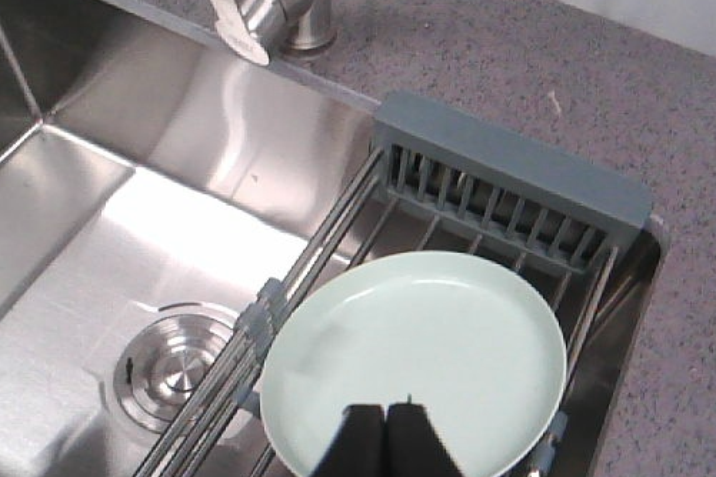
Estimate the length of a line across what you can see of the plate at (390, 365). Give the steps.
Actual size: about 18.0 cm
Edge pixels: (267, 361), (564, 373)
Apparent size = sqrt((564 - 267)^2 + (373 - 361)^2) = 297 px
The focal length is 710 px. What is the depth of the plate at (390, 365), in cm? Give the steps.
Distance = focal length * actual size / apparent size = 710 * 18.0 / 297 = 43.0 cm
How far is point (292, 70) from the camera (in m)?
0.511
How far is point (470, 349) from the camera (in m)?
0.441
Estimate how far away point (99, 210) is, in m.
0.678
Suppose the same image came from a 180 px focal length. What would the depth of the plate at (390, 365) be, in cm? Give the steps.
Distance = focal length * actual size / apparent size = 180 * 18.0 / 297 = 10.9 cm
